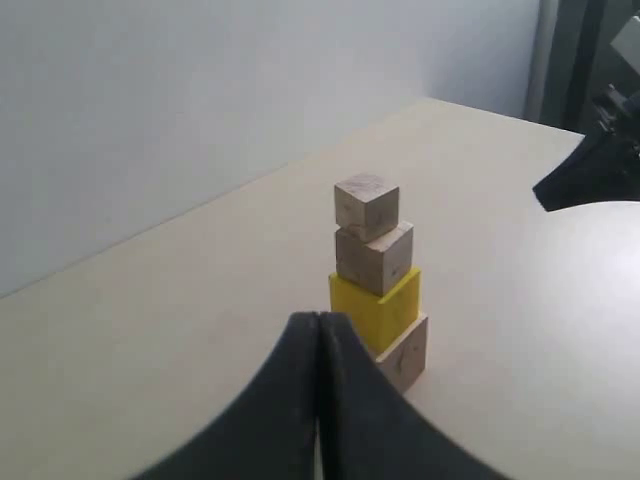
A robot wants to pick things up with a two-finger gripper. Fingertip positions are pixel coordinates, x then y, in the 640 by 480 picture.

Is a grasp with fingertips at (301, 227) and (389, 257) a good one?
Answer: No

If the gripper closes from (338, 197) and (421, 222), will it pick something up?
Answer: Yes

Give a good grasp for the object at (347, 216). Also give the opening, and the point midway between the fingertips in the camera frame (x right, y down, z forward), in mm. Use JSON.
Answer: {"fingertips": [[323, 217], [412, 216]], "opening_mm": 74, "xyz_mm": [41, -1, 413]}

